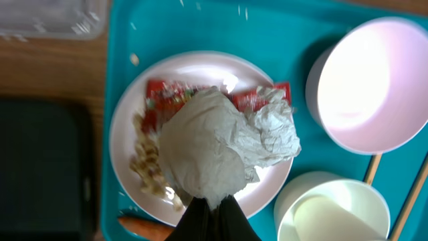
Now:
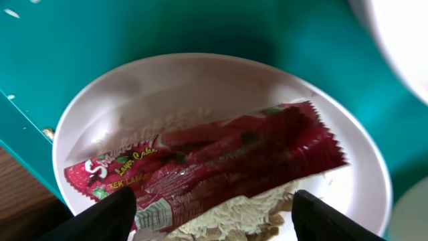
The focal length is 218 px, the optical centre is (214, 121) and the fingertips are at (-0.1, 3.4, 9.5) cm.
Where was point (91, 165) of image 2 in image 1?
[165, 89]
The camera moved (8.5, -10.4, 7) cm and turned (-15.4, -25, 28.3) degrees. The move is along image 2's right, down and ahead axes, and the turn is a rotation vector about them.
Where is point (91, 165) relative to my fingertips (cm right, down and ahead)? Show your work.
In image 1: (165, 89)
Lens distortion: small
With the camera's turn undone = (165, 89) rotated by (15.4, 25, -28.3) degrees = (233, 33)
Parallax in x = 233 - 91 = 142 px
Pixels from centre = 233 - 214 = 19 px
Depth = (focal length * move right - pixels from centre * move ahead) / parallax = (218 * 8.5 - 19 * 7) / 142 = (1853 - 133) / 142 = 1720 / 142 = 12.1 cm
Right of the camera = (x - centre x) * depth / focal length = (91 - 214) * 12.1 / 218 = -6.8 cm
Down from the camera = (y - centre y) * depth / focal length = (165 - 121) * 12.1 / 218 = 2.4 cm
Offset = (right, down, depth) - fingertips = (-6.8, 2.4, 12.1) - (-0.1, 3.4, 9.5) = (-6.7, -1.0, 2.6) cm
Would closing now pinch that exact spot? no
